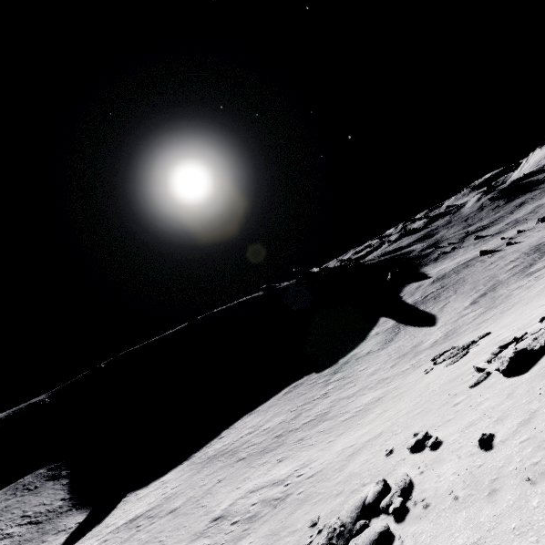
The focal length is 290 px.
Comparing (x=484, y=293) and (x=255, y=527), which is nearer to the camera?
(x=255, y=527)

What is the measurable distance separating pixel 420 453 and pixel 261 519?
35.4 ft

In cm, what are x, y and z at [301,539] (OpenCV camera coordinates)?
(115, 1071, 1163)

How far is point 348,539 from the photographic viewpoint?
882 cm

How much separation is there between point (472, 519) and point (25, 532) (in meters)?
55.6

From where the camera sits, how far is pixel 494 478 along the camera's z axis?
257 inches

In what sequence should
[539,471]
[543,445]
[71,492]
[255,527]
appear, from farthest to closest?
[71,492] > [255,527] > [543,445] > [539,471]

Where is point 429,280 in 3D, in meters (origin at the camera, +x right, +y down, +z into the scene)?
(31.61, 1.67, 58.34)

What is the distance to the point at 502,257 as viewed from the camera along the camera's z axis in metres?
45.9

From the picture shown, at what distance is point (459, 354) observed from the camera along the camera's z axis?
20.6 m

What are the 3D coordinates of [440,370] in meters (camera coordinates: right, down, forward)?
(12.19, 7.14, 21.03)

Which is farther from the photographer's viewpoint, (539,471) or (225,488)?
(225,488)

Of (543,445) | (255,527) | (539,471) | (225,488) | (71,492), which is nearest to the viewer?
(539,471)

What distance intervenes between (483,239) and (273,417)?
244ft

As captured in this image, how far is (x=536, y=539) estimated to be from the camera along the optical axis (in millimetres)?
4712

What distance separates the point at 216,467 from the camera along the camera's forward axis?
29.0 meters

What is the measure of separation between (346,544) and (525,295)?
27.8m

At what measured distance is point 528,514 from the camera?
17.0 feet

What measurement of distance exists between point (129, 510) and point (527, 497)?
40.7m

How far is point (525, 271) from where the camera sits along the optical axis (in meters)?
34.3

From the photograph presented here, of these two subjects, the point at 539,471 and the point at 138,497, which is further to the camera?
the point at 138,497

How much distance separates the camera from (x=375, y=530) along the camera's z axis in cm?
789

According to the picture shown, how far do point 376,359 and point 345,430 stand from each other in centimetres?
1729
